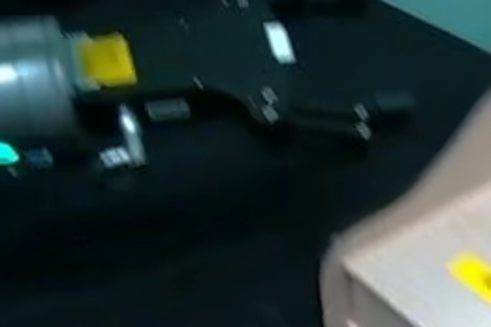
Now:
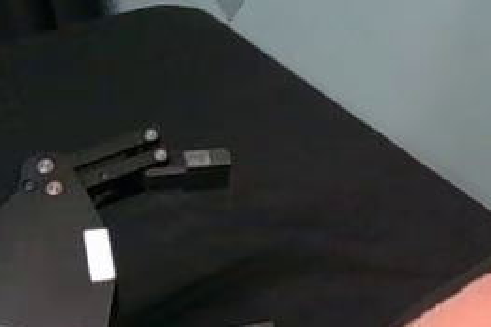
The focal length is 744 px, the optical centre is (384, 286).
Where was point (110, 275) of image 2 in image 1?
[289, 57]
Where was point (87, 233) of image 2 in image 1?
[269, 28]
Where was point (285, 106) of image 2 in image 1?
[378, 25]
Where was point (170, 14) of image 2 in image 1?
out of view
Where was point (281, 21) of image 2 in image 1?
out of view
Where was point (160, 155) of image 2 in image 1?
out of view
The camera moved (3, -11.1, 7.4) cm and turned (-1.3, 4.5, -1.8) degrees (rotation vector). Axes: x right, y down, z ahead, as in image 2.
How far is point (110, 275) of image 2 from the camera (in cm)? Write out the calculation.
Match in image 1: (289, 57)
Lens distortion: small
Without the rotation = (289, 57) rotated by (1.3, -4.5, 1.8) degrees = (236, 31)
Parallax in y = 31 - 275 = -244 px
Pixels from centre = 31 - 286 = -255 px
Depth = (focal length × move down - pixels from centre × move ahead) / parallax = (744 × (-11.1) - (-255) × 7.4) / (-244) = (-8258.4 - (-1887)) / (-244) = -6371.4 / (-244) = 26.1 cm
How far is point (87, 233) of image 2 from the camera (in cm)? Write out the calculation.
Match in image 1: (269, 28)
Lens distortion: small
Without the rotation = (269, 28) rotated by (1.3, -4.5, 1.8) degrees = (216, 0)
Parallax in y = 0 - 233 = -233 px
Pixels from centre = 0 - 286 = -286 px
Depth = (focal length × move down - pixels from centre × move ahead) / parallax = (744 × (-11.1) - (-286) × 7.4) / (-233) = (-8258.4 - (-2116.4)) / (-233) = -6142 / (-233) = 26.4 cm
